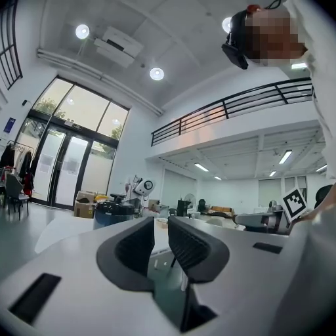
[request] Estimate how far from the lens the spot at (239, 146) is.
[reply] about 2646 mm
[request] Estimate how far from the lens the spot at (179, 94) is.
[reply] about 3655 mm
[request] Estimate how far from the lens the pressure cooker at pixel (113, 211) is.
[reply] about 448 mm
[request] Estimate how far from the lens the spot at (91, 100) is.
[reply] about 2865 mm
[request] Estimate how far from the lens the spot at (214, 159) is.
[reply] about 3847 mm
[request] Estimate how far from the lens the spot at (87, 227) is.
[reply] about 538 mm
